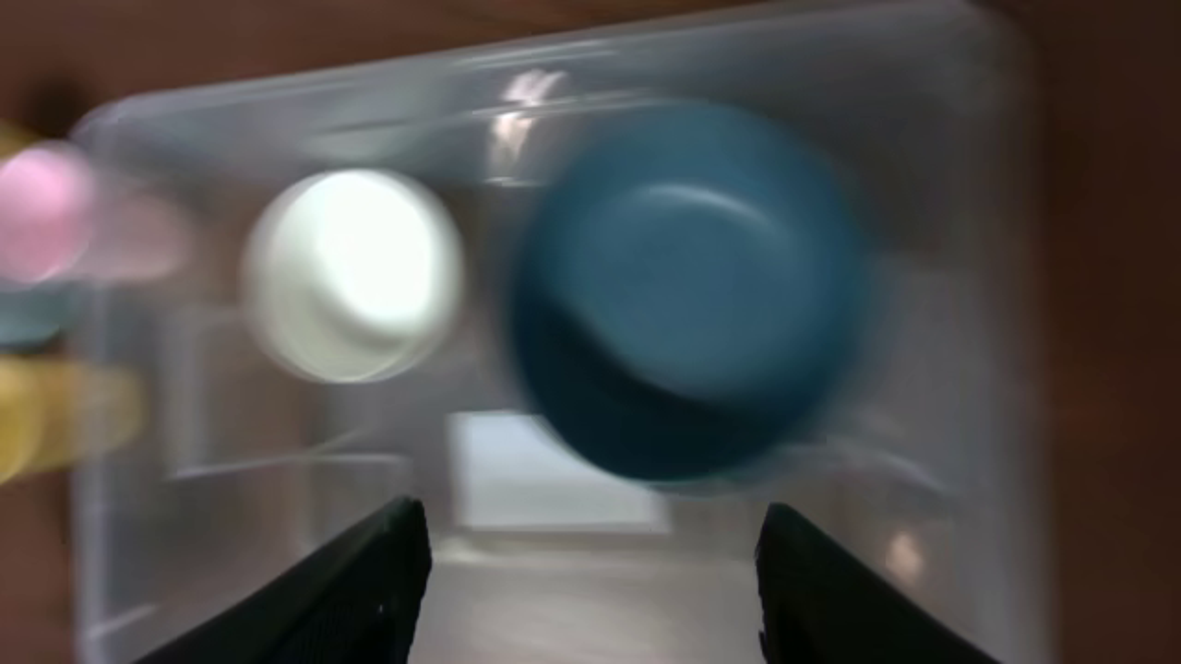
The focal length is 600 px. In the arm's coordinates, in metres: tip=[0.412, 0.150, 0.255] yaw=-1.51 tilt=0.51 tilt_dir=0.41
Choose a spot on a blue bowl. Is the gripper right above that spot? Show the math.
Blue bowl: pixel (691, 284)
Where the gripper would land: (667, 419)
Error right in the picture: about 0.012 m
Error up in the picture: about 0.070 m
Picture right, in the arm's axes = (cos(yaw), sin(yaw)) = (cos(-1.51), sin(-1.51)) = (0.061, -0.998)
Picture up, in the arm's axes = (-sin(yaw), cos(yaw)) = (0.998, 0.061)
Move = error right * picture right + error up * picture up = 0.012 * (0.061, -0.998) + 0.070 * (0.998, 0.061) = (0.071, -0.008) m
New position = tip + move = (0.412, 0.150) + (0.071, -0.008) = (0.483, 0.142) m
Distance to move = sqrt(0.071^2 + (-0.008)^2) = 0.071 m
Lined up (within 0.02 m)? 0.071 >= 0.02, so no
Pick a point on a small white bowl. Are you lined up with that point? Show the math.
Small white bowl: pixel (355, 257)
Where the gripper would land: (667, 419)
Error right in the picture: about -0.194 m
Error up in the picture: about 0.093 m
Picture right, in the arm's axes = (cos(yaw), sin(yaw)) = (cos(-1.51), sin(-1.51)) = (0.061, -0.998)
Picture up, in the arm's axes = (-sin(yaw), cos(yaw)) = (0.998, 0.061)
Move = error right * picture right + error up * picture up = -0.194 * (0.061, -0.998) + 0.093 * (0.998, 0.061) = (0.081, 0.199) m
New position = tip + move = (0.412, 0.150) + (0.081, 0.199) = (0.493, 0.349) m
Distance to move = sqrt(0.081^2 + 0.199^2) = 0.215 m
Lined up (within 0.02 m)? 0.215 >= 0.02, so no
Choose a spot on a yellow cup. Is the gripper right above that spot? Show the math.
Yellow cup: pixel (63, 395)
Where the gripper would land: (667, 419)
Error right in the picture: about -0.364 m
Error up in the picture: about 0.005 m
Picture right, in the arm's axes = (cos(yaw), sin(yaw)) = (cos(-1.51), sin(-1.51)) = (0.061, -0.998)
Picture up, in the arm's axes = (-sin(yaw), cos(yaw)) = (0.998, 0.061)
Move = error right * picture right + error up * picture up = -0.364 * (0.061, -0.998) + 0.005 * (0.998, 0.061) = (-0.017, 0.364) m
New position = tip + move = (0.412, 0.150) + (-0.017, 0.364) = (0.395, 0.514) m
Distance to move = sqrt((-0.017)^2 + 0.364^2) = 0.364 m
Lined up (within 0.02 m)? 0.364 >= 0.02, so no
